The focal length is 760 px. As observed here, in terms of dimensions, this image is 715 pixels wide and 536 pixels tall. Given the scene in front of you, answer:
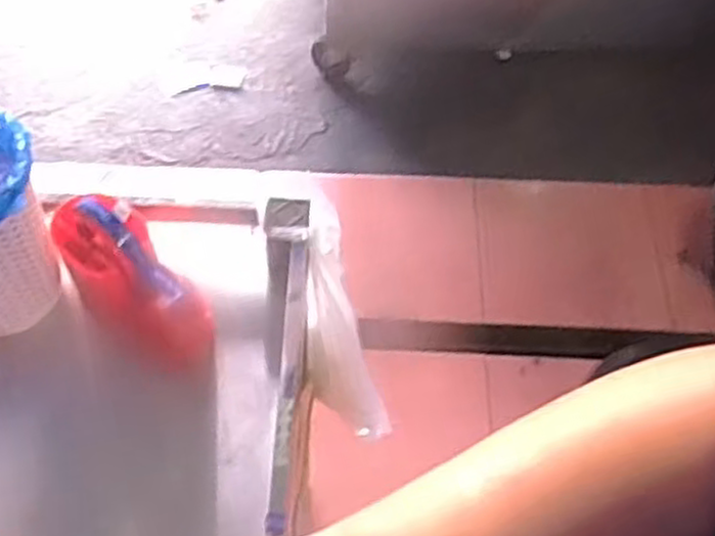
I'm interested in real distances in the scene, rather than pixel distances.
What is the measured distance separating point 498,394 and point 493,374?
4.2 centimetres

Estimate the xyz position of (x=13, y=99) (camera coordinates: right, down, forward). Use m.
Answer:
(-0.931, -0.453, 2.022)

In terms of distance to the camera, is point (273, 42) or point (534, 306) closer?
point (534, 306)

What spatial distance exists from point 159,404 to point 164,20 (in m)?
1.843

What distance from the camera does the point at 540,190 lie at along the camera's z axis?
181.9 cm

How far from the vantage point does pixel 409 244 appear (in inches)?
69.86

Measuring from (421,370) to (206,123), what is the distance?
89.0cm

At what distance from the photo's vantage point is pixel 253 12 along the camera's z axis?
223.4 centimetres

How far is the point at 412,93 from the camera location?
2.081 meters

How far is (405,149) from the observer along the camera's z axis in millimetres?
2181

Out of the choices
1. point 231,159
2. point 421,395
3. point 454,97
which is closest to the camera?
point 421,395

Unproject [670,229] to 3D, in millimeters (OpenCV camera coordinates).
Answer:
(691, -80, 1756)

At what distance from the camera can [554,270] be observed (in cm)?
175.4

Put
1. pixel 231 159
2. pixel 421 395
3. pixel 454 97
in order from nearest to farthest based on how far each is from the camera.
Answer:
1. pixel 421 395
2. pixel 231 159
3. pixel 454 97

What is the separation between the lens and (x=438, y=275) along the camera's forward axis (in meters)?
1.759

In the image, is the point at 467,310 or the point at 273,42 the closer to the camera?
the point at 467,310

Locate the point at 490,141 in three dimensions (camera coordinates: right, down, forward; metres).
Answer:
(0.379, -0.360, 2.272)

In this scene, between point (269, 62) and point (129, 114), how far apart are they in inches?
16.13

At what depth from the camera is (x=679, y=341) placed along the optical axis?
5.558 feet

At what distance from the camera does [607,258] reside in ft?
5.767

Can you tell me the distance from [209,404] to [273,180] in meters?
1.077

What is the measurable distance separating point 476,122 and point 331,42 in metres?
0.483

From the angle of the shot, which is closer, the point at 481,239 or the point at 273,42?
the point at 481,239
